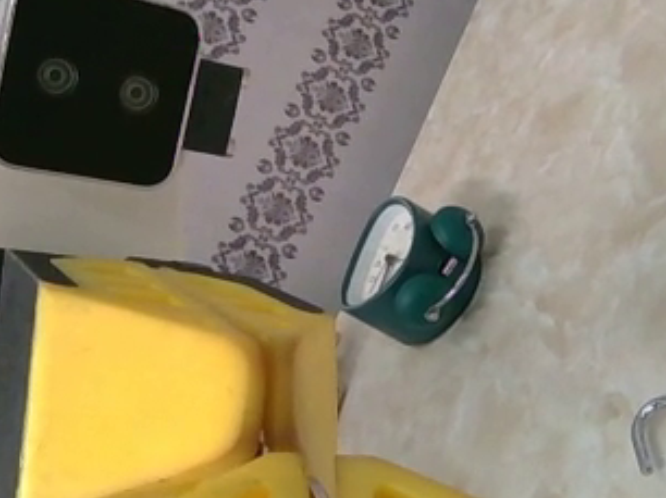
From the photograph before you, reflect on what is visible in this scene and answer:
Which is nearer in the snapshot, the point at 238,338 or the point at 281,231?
the point at 238,338

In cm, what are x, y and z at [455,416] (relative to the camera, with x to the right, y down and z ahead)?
(7.0, 9.6, 50.5)

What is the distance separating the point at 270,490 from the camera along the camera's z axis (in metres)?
0.083

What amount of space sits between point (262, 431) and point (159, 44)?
0.108m

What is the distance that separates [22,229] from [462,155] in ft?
1.682

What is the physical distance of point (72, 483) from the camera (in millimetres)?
106

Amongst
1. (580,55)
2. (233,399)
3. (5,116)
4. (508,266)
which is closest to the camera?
(233,399)

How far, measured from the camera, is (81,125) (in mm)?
182

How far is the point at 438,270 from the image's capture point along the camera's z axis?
20.83 inches

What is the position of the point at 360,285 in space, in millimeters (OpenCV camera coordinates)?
(18, 24, 573)

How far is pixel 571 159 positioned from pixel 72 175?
1.279ft

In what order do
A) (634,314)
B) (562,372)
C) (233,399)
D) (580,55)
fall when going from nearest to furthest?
(233,399) < (634,314) < (562,372) < (580,55)

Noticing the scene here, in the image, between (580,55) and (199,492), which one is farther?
(580,55)

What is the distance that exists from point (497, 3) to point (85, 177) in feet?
2.027

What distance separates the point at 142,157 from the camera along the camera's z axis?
7.42 inches

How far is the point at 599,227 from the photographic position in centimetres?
46.2

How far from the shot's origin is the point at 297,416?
109 mm

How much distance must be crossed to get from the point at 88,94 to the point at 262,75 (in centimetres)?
62.3

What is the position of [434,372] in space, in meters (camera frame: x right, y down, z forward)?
(0.063, 0.077, 0.549)

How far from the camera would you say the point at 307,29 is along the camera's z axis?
0.806 metres

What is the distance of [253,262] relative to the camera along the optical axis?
0.790 metres

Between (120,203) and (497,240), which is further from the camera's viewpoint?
(497,240)

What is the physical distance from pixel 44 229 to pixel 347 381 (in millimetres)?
494
